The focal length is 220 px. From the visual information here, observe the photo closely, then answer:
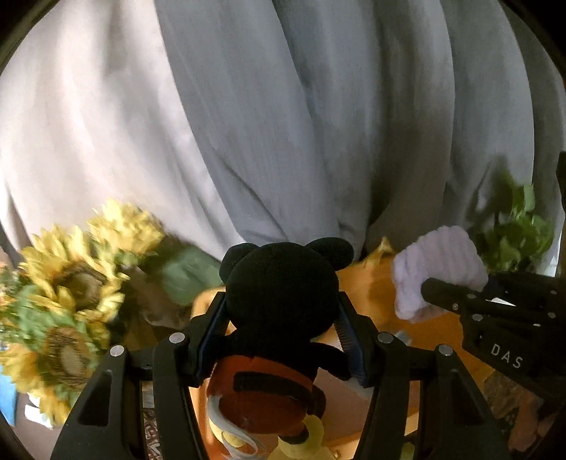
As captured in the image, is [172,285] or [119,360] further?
[172,285]

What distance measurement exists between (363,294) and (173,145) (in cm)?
31.3

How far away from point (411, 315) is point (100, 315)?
240mm

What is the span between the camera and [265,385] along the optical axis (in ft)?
0.214

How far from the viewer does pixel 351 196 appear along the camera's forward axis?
0.262 meters

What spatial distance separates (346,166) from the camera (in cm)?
23.3

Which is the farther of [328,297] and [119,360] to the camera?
[328,297]

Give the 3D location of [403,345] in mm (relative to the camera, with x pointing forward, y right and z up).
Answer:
(68, 48, -41)

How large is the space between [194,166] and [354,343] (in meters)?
0.289

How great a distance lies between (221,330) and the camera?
0.308ft

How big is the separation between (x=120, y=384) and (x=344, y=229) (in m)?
0.292

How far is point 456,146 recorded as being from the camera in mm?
237

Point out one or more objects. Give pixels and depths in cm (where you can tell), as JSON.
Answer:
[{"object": "sunflowers", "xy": [71, 289]}, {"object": "black mouse plush", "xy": [279, 293], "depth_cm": 9.8}]

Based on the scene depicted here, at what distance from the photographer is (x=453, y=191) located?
0.283m

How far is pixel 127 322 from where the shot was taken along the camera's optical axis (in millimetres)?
166

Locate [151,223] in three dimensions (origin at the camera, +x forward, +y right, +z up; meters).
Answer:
(0.213, -0.145, 0.019)

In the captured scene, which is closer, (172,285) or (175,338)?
(175,338)

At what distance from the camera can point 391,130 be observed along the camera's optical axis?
0.709 ft
